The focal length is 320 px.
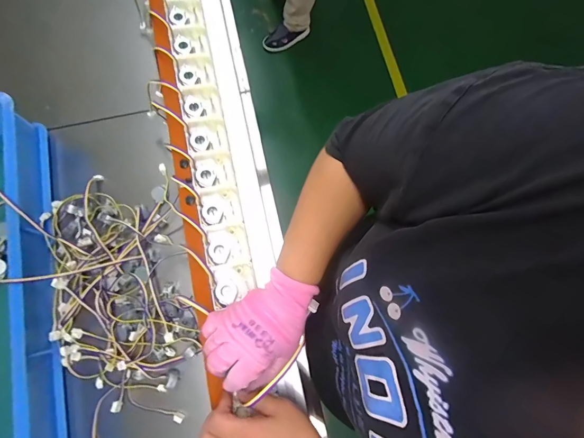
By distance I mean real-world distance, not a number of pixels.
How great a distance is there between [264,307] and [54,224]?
1.349 feet

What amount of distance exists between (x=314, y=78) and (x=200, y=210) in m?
1.431

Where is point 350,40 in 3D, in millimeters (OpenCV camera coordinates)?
(282, -859, 1556)

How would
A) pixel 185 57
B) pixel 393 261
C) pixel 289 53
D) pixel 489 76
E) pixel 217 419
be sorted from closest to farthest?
pixel 489 76, pixel 393 261, pixel 217 419, pixel 185 57, pixel 289 53

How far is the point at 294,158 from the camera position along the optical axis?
1.717 meters

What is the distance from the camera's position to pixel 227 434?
309mm

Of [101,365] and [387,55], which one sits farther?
[387,55]

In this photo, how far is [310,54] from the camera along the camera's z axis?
157.7 cm

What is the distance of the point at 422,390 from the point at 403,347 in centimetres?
2.9

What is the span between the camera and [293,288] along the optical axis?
13.65 inches

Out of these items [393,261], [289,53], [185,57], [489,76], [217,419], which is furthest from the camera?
[289,53]

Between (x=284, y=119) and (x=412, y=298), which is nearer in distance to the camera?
(x=412, y=298)

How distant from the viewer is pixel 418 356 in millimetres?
224

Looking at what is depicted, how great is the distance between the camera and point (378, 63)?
5.300 feet

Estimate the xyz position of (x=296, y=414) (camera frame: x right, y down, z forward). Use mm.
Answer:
(5, 196, 323)

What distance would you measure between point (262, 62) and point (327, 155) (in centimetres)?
141.0

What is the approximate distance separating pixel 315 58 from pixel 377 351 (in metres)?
1.610

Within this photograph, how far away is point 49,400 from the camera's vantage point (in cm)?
46.3

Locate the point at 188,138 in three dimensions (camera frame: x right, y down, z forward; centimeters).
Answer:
(-13.6, -10.5, 42.3)

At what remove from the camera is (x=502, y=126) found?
171mm

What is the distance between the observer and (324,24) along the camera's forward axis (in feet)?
4.960

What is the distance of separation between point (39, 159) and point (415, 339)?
0.630m

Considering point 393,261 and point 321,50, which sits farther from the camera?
point 321,50
